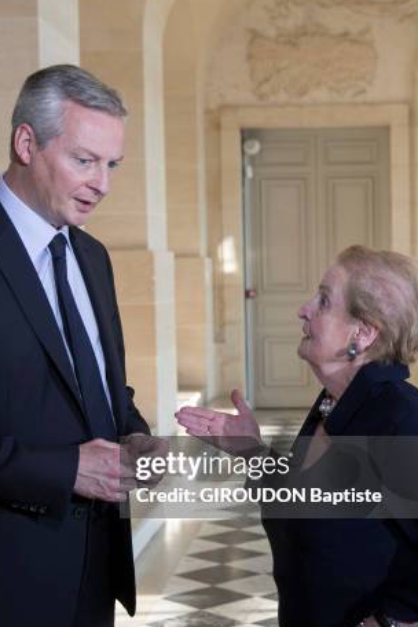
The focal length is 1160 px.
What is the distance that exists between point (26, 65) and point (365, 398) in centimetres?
363

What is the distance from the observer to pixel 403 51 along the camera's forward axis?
525 inches

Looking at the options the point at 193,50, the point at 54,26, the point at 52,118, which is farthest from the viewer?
the point at 193,50

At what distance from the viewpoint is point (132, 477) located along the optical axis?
2232 millimetres

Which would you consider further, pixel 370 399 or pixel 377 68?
pixel 377 68

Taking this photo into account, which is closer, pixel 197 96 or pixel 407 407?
pixel 407 407

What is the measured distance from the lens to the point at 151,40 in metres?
9.57

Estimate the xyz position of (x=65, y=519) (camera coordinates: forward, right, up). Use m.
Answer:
(2.28, -0.28, -0.40)

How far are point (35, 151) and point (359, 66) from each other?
1152 centimetres

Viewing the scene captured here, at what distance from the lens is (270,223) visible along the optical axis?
1375 centimetres

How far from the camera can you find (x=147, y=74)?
930 centimetres

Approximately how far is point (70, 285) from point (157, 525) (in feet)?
17.0

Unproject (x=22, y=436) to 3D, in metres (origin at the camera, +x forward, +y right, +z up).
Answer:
(2.22, -0.36, -0.24)

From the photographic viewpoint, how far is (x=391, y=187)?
13494 mm

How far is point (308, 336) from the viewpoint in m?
2.49

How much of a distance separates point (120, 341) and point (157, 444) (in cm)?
37

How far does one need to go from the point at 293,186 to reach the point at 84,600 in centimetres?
1160

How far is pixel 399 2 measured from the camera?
13207 millimetres

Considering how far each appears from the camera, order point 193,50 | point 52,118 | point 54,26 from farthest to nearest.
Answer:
point 193,50 > point 54,26 > point 52,118

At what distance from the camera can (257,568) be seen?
6.35 m

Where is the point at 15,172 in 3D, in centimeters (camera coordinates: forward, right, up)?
(231, -38, 28)

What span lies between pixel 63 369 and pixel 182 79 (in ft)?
35.2

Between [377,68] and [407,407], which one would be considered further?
[377,68]
